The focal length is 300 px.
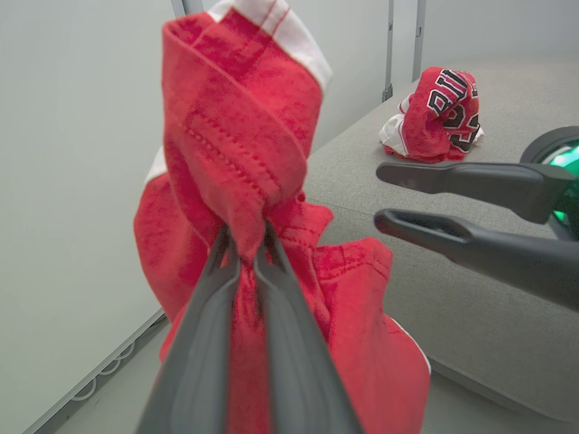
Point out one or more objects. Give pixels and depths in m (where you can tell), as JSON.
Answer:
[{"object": "fabric", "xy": [242, 132]}, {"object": "lettered red jersey", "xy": [435, 114], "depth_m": 0.427}]

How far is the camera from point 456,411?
0.54 meters

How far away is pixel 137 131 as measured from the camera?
54.0cm

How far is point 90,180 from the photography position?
490 mm

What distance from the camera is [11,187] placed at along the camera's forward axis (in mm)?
393

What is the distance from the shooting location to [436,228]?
12.1 cm

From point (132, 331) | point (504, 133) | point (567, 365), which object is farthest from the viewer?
point (132, 331)

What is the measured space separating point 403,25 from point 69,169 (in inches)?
61.50

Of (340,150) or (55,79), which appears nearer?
(55,79)

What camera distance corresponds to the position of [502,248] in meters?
0.11

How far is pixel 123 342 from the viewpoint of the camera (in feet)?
2.07

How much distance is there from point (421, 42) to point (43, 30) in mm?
1518

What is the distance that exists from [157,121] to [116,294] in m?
0.37

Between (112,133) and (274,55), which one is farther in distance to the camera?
(112,133)

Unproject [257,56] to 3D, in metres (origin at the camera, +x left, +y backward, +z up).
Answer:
(0.011, -0.095, 0.053)

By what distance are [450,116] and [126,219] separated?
1.947 ft

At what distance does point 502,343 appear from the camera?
0.40 meters

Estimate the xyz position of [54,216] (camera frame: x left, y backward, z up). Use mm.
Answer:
(399, -453, 1)
